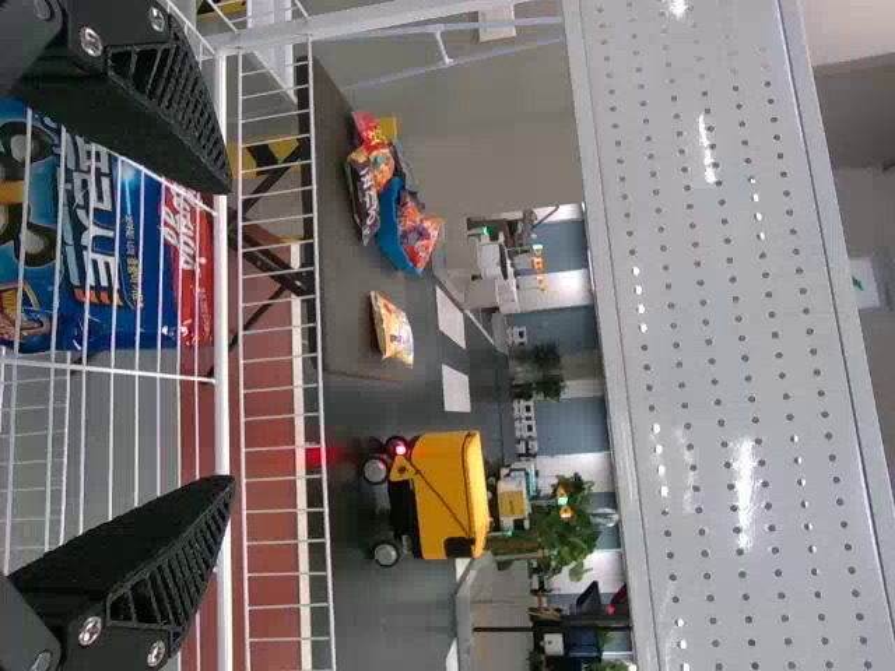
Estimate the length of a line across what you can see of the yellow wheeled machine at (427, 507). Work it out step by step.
Real span: about 74.9 cm
Endpoints: (419, 436), (433, 558)
Apparent span = sqrt((433 - 419)^2 + (558 - 436)^2) = 123 px
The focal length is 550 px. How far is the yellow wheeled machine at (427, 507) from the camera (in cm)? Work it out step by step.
Depth = focal length * real span / apparent span = 550 * 74.9 / 123 = 334.9 cm
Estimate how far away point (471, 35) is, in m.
1.736
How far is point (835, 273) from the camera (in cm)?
41.8
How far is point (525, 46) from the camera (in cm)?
166.0
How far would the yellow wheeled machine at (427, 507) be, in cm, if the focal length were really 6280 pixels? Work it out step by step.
Depth = focal length * real span / apparent span = 6280 * 74.9 / 123 = 3824.2 cm
